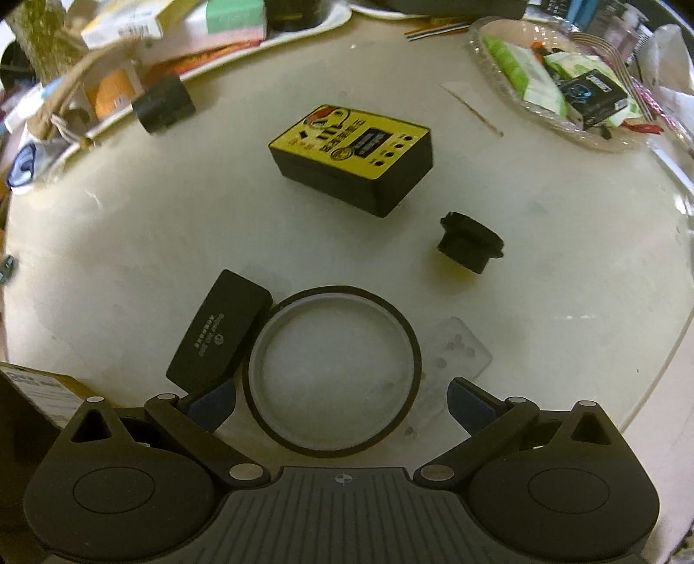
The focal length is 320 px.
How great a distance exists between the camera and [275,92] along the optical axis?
23.6 centimetres

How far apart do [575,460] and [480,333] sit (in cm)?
13.0

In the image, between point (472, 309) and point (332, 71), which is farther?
point (332, 71)

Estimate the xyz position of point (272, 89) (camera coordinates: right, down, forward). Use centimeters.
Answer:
(-6.1, -18.6, 23.7)

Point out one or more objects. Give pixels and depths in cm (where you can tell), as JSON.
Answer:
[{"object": "dark tape ring", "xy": [336, 290]}, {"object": "small black cap", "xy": [471, 243], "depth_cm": 16.1}, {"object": "black cylinder", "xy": [163, 104], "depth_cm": 19.7}, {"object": "flat black case", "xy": [219, 343], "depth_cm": 15.9}, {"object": "yellow-topped black box", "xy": [354, 152], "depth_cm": 15.9}, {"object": "round table", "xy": [130, 260], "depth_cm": 19.2}]

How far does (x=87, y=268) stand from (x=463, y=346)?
0.878ft

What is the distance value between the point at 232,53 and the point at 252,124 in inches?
3.94

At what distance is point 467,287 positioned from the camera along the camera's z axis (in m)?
0.19

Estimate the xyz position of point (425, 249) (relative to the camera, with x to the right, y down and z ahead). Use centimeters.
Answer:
(5.0, -3.2, 19.2)

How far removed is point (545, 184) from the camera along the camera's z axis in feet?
0.69

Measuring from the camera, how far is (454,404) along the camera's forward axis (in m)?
0.12

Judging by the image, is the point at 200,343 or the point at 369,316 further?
the point at 369,316

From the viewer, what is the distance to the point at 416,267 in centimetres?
18.9

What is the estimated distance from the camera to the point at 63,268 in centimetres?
19.1

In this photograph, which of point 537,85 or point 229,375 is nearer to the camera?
point 229,375

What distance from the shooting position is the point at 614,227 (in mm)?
200

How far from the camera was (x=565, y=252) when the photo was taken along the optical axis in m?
0.19

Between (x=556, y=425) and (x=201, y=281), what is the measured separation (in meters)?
0.19
